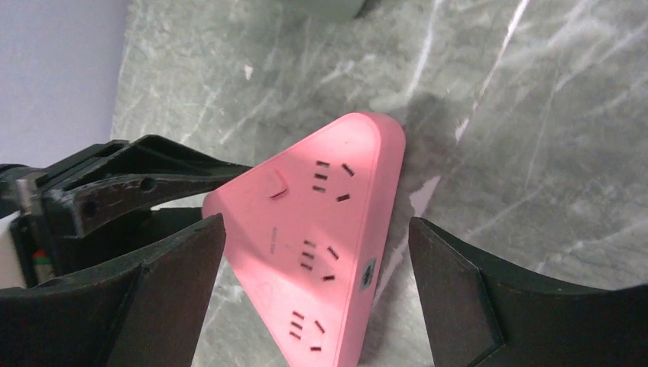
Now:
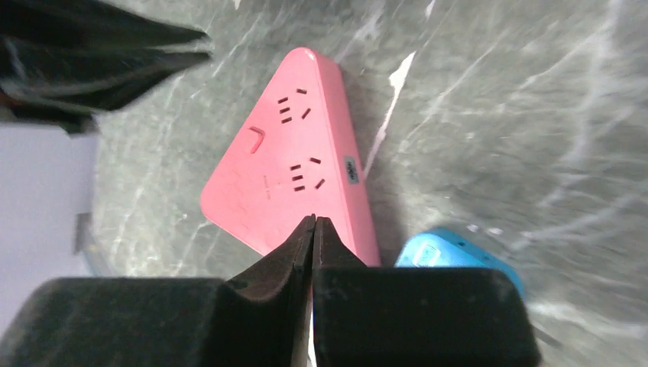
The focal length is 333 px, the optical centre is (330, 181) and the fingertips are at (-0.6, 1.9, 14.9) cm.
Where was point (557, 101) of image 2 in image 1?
[608, 278]
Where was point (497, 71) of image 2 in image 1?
[537, 223]
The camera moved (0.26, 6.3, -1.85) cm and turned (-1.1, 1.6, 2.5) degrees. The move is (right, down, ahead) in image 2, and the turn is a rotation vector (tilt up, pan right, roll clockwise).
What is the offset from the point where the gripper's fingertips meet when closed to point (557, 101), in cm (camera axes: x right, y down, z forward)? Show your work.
Match in image 1: (608, 278)
Lens distortion: small
Without the rotation = (608, 278) rotated by (1.1, -1.6, -2.5) degrees = (595, 257)
Parallax in y = 257 − 101 = 156 px
Pixels from centre = 257 − 181 = 76 px
Depth = (focal length × move down − pixels from centre × move ahead) ÷ parallax = (333 × 6.3 − 76 × (-1.85)) ÷ 156 = (2097.9 − (-140.6)) ÷ 156 = 2238.5 ÷ 156 = 14.3 cm
Right of the camera ≈ 9.9 cm
Down from the camera ≈ -3.5 cm
From the fingertips = (right, down, depth) − fingertips = (9.9, -3.5, 14.3) − (-0.6, 1.9, 14.9) = (10.5, -5.4, -0.6) cm
Between the fingers? no
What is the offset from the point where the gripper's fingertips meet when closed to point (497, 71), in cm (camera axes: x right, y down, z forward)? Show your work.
Match in image 1: (537, 223)
Lens distortion: small
Without the rotation = (537, 223) rotated by (1.1, -1.6, -2.5) degrees = (525, 207)
Parallax in y = 207 − 71 = 136 px
Pixels from centre = 207 − 181 = 26 px
Depth = (focal length × move down − pixels from centre × move ahead) ÷ parallax = (333 × 6.3 − 26 × (-1.85)) ÷ 136 = (2097.9 − (-48.1)) ÷ 136 = 2146 ÷ 136 = 15.8 cm
Right of the camera = (x − centre x) × depth ÷ focal length = (497 − 330) × 15.8 ÷ 333 = 7.9 cm
Down from the camera = (y − centre y) × depth ÷ focal length = (71 − 181) × 15.8 ÷ 333 = -5.2 cm
From the fingertips = (right, down, depth) − fingertips = (7.9, -5.2, 15.8) − (-0.6, 1.9, 14.9) = (8.5, -7.1, 0.9) cm
Between the fingers? no
